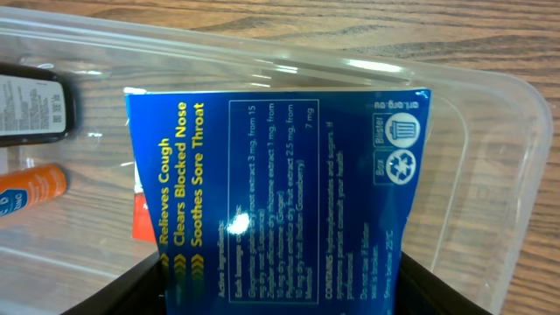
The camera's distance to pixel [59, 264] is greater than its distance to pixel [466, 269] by 0.049 metres.
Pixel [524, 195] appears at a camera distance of 0.185 metres.
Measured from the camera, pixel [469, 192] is 0.189 metres away.
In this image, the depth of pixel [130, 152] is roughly 0.219 metres.
